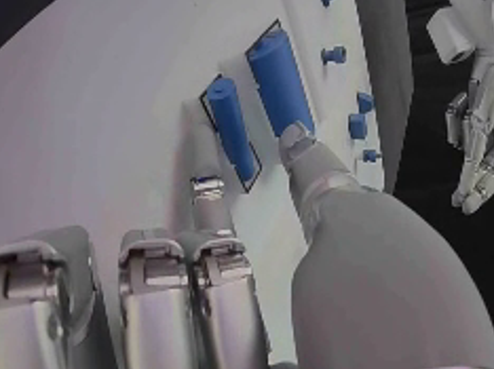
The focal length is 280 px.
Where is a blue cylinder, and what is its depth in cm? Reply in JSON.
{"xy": [273, 64], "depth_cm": 14.7}
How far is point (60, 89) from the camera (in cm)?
8.8
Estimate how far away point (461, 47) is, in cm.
25.9
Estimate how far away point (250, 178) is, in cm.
16.5
